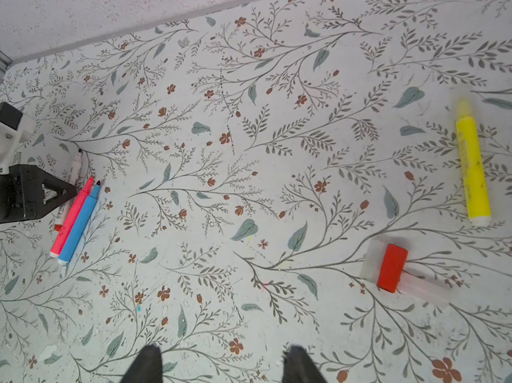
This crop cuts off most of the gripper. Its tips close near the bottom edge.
How far should the hand move laterally to line up with the red cap at pixel (393, 274)? Measure in mm. Use a full sentence. -> To line the gripper up with the red cap at pixel (393, 274), it needs to move 153 millimeters right.
Question for the scene: gripper goes 99 millimeters ahead in its facing direction — is the red cap at pixel (393, 274) still beyond it? Return a boolean. -> true
